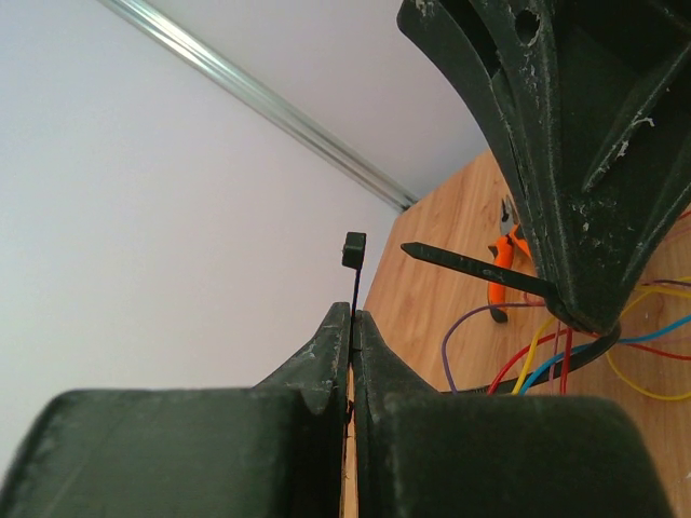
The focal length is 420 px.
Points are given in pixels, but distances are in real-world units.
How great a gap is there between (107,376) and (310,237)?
1.198ft

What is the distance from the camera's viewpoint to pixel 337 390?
0.257 feet

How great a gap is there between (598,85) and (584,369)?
223mm

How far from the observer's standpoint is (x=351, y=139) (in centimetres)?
79.6

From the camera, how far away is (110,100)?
2.122 ft

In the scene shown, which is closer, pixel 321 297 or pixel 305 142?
pixel 321 297

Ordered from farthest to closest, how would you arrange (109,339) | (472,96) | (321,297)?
(321,297), (109,339), (472,96)

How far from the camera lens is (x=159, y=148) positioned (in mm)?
657

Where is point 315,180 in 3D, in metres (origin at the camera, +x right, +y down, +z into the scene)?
(-0.067, -0.153, 0.785)

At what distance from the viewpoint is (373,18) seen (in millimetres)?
607

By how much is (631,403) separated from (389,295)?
1.338 ft

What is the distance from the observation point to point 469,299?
44.7 cm

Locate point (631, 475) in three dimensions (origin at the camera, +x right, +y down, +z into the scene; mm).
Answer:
(21, 16, 31)

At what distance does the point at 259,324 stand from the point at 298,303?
7.4cm

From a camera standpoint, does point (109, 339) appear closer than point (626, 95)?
No

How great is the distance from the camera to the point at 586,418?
0.03 metres

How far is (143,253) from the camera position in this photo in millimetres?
587

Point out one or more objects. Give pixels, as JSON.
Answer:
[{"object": "zip tie", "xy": [464, 267]}]
